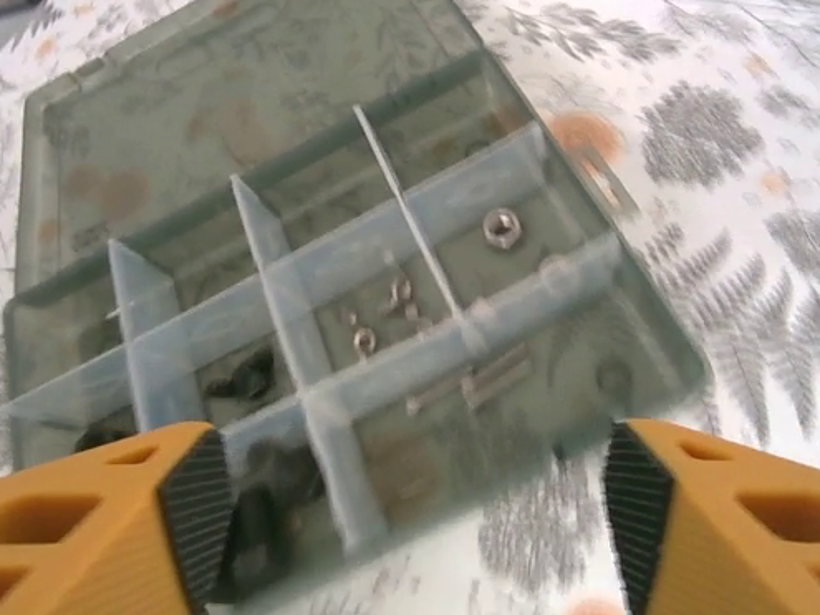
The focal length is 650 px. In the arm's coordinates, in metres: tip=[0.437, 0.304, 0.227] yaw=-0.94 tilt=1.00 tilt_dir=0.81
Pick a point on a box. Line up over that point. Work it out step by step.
Box: pixel (265, 38)
Going straight down, the gripper lands at: (558, 538)
Error right in the image ≈ -0.166 m
Error up in the image ≈ 0.321 m
Image right, in the arm's axes = (cos(yaw), sin(yaw)) = (cos(-0.94), sin(-0.94)) = (0.590, -0.808)
Image up, in the arm's axes = (-sin(yaw), cos(yaw)) = (0.808, 0.590)
Move = error right × image right + error up × image up = -0.166 × (0.590, -0.808) + 0.321 × (0.808, 0.590) = (0.161, 0.324) m
Goal = tip + move = (0.437, 0.304) + (0.161, 0.324) = (0.598, 0.628) m
Distance to move = √(0.161² + 0.324²) = 0.362 m
Lined up before moving (within 0.02 m)? 0.362 ≥ 0.02, so no
